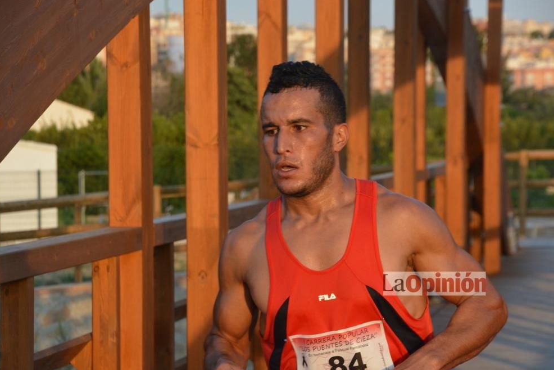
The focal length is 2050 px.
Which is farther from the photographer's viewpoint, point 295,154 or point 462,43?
point 462,43

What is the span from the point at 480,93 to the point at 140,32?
10.3m

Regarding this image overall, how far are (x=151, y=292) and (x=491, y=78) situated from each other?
1037cm

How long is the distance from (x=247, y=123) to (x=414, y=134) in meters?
46.3

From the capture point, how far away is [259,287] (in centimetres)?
488

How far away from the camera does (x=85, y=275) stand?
2544 cm

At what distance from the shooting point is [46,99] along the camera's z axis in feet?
12.6

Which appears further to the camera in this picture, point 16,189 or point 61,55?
point 16,189

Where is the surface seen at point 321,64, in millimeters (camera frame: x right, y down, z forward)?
(209, -563, 9562)

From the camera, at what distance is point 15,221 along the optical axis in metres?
37.9

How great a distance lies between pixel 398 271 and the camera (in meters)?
4.66

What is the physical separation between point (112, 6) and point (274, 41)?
4230mm

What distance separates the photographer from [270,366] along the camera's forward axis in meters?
4.92

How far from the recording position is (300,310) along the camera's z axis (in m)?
4.64

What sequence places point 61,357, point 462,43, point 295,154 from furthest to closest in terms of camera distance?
point 462,43, point 61,357, point 295,154

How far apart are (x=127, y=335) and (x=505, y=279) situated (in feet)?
32.7

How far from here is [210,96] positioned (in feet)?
23.9

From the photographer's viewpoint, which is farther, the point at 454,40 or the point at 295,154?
the point at 454,40

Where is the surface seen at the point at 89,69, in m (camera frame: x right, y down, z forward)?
(-5.40, -3.33, 58.97)

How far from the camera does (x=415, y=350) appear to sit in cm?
468

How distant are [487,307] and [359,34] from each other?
256 inches

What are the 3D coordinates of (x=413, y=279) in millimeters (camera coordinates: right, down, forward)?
(313, 217, 4699)

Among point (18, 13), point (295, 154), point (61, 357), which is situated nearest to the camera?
point (18, 13)
